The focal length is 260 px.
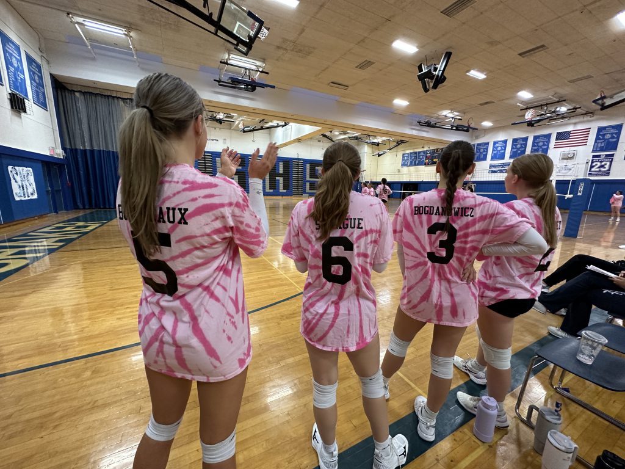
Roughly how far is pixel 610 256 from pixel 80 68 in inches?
571

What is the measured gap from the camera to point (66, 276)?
381cm

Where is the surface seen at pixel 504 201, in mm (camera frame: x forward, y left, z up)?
(14820, -11060, 1917)

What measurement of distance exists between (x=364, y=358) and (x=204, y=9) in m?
7.37

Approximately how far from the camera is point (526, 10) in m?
5.42

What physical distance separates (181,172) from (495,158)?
20018 mm

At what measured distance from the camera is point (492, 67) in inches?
311

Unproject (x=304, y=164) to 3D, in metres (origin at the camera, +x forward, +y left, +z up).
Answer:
(21.52, 0.64, 5.85)

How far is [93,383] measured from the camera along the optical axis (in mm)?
1926

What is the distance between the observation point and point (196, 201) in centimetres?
74

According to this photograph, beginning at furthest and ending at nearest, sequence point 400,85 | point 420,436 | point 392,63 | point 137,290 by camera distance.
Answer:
1. point 400,85
2. point 392,63
3. point 137,290
4. point 420,436

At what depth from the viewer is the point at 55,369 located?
2053mm

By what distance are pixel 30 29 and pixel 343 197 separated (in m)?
11.1

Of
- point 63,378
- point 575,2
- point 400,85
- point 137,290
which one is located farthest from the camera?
point 400,85

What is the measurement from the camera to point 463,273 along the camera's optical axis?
1.31 meters

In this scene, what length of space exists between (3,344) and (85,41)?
8.58m

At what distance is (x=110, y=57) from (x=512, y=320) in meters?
11.3

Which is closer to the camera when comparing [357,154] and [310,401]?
[357,154]

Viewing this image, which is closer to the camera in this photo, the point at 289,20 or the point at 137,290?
the point at 137,290

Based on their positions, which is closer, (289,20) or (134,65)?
(289,20)

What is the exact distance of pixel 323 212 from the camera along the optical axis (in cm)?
104

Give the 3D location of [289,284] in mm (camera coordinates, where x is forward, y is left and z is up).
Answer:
(3873, 345, -758)

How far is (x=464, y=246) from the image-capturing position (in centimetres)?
128
